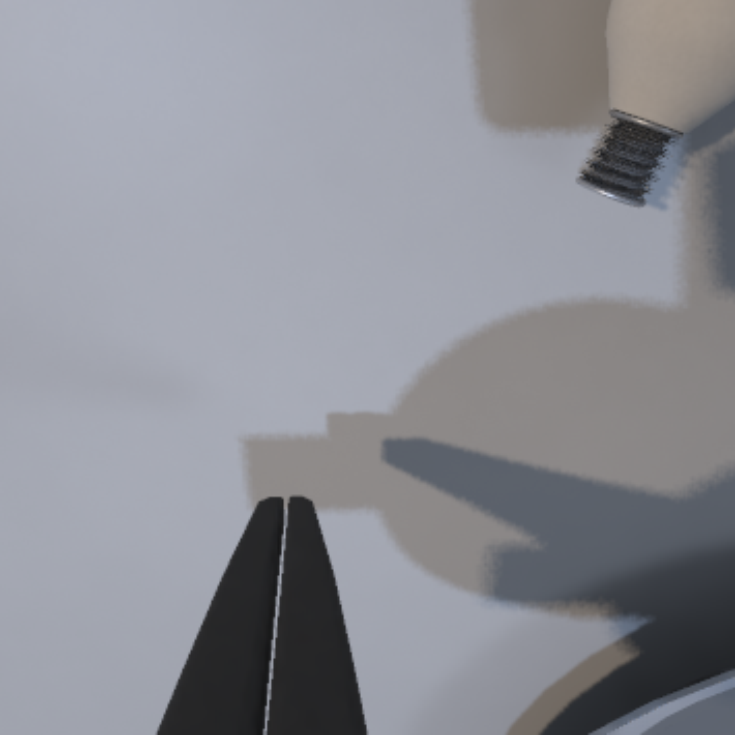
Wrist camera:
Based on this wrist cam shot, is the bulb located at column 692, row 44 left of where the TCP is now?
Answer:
nope
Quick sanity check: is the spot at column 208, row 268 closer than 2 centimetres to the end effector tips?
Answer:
nope
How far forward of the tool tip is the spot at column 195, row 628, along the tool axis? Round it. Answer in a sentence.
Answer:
The axial distance from the jaws to the spot at column 195, row 628 is 0.03 metres.
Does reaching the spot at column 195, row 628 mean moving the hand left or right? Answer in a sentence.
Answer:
For alignment with the spot at column 195, row 628, the direction of travel is left.
